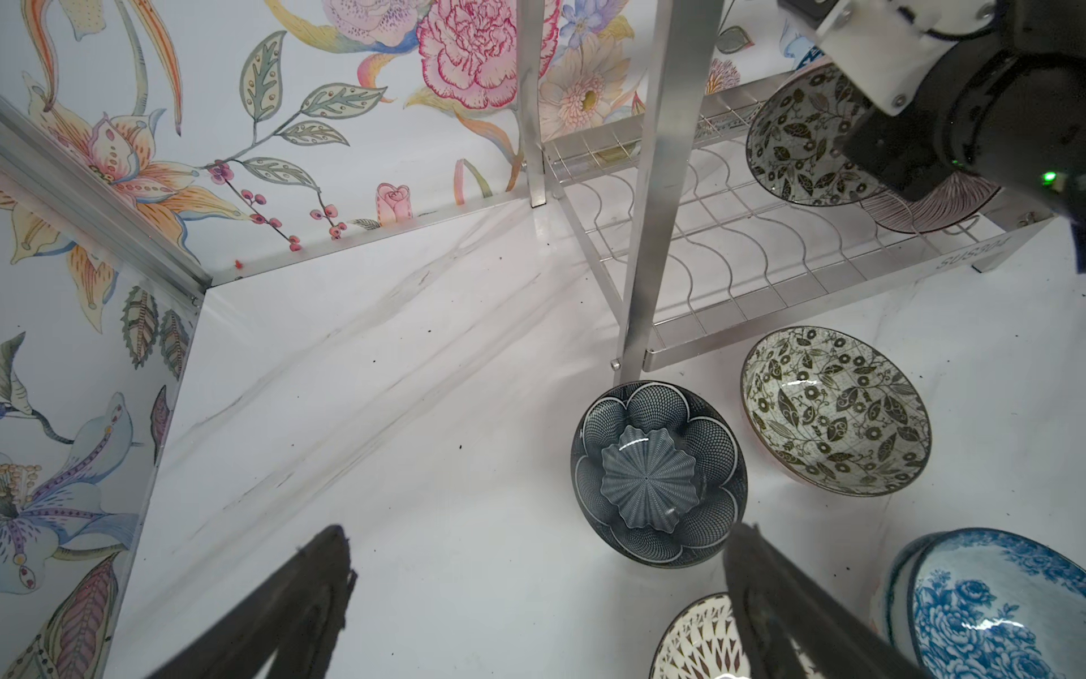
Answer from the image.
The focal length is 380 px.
Do you think the dark grey-blue bowl near [658, 470] is too wide for the gripper fingers if they open to 20 centimetres?
Answer:
No
In camera terms, the target is the dark grey-blue bowl near [658, 470]: what left/right, up/down and forward/back move should the leaf-patterned bowl near [835, 408] make to get there? In cm, please. Positive means right and down and forward.
Answer:
(-14.6, 4.3, -0.9)
